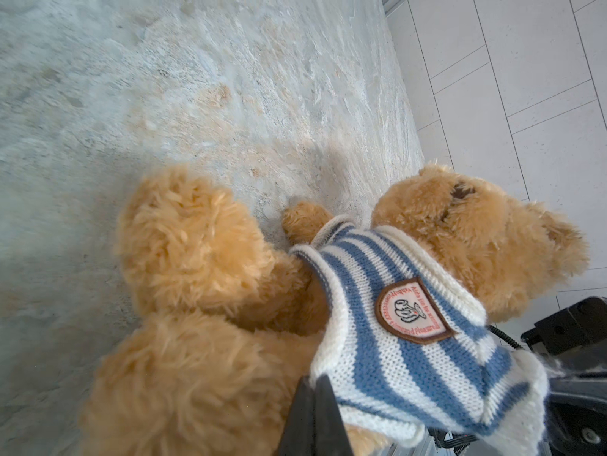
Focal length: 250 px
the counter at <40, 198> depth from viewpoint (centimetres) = 12.1
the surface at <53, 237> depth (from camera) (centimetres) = 12.1
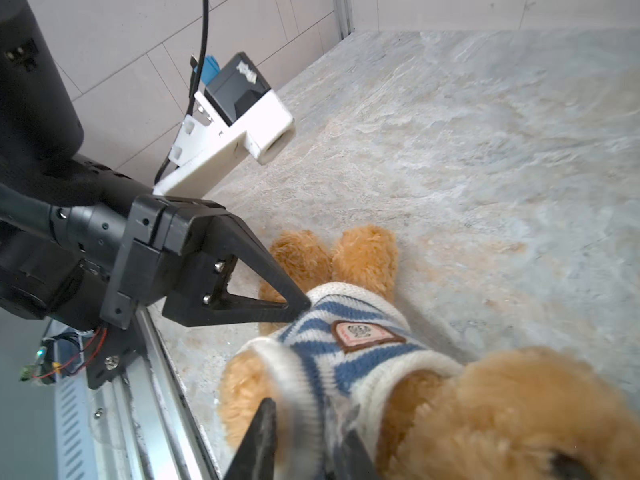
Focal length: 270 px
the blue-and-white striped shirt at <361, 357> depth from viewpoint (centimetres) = 10.9
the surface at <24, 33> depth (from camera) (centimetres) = 10.2
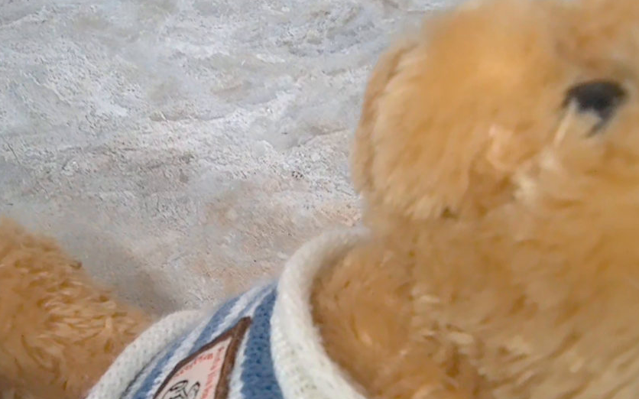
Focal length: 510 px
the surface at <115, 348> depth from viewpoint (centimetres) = 15.1
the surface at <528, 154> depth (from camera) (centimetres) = 8.3
